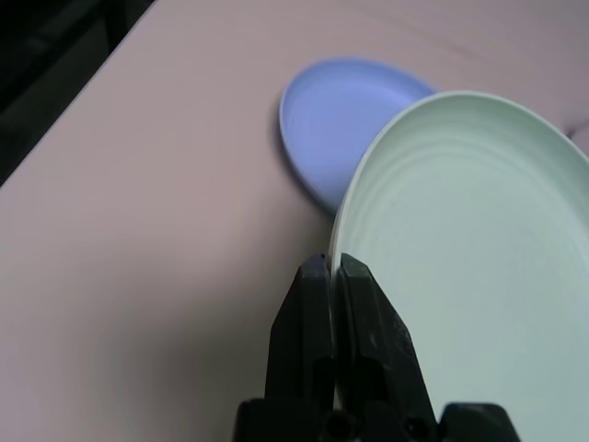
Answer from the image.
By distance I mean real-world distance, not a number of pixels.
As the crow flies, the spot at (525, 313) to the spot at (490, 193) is 6 centimetres.
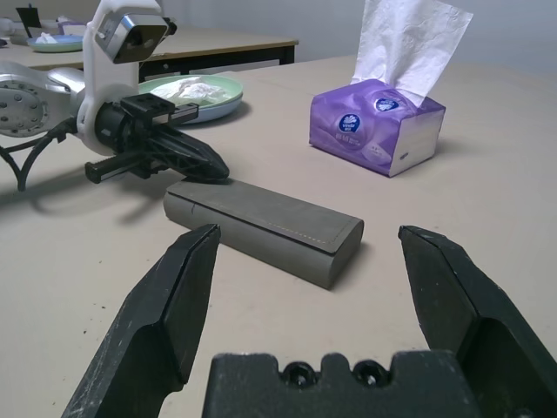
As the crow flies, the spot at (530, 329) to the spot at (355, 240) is 17 centimetres.
